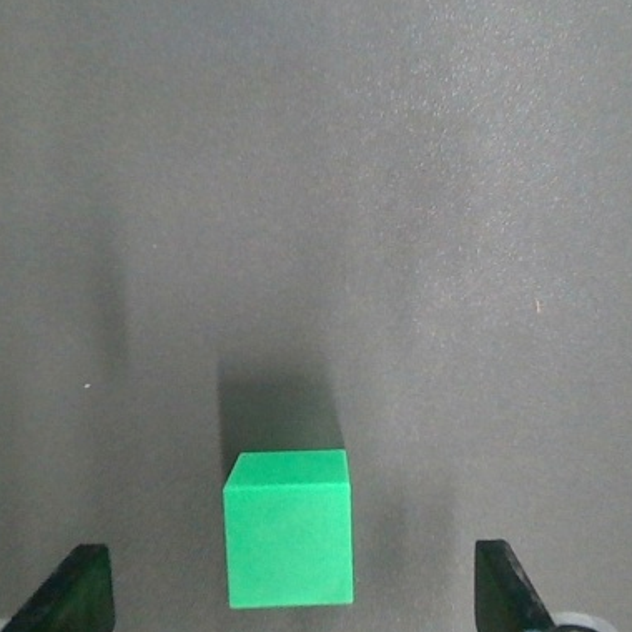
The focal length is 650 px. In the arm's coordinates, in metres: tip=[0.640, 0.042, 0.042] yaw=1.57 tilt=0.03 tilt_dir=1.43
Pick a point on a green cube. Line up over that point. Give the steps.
Green cube: pixel (290, 528)
Where the gripper would land: (296, 569)
Error right in the picture ~ -0.001 m
Error up in the picture ~ 0.012 m
Picture right, in the arm's axes = (cos(yaw), sin(yaw)) = (cos(1.57), sin(1.57)) = (0.001, 1.000)
Picture up, in the arm's axes = (-sin(yaw), cos(yaw)) = (-1.000, 0.001)
Move = error right * picture right + error up * picture up = -0.001 * (0.001, 1.000) + 0.012 * (-1.000, 0.001) = (-0.012, -0.001) m
Target = tip + move = (0.640, 0.042) + (-0.012, -0.001) = (0.628, 0.041) m
Length of the move = sqrt((-0.012)**2 + (-0.001)**2) = 0.012 m
Lined up already (within 0.02 m)? 0.012 < 0.02, so yes
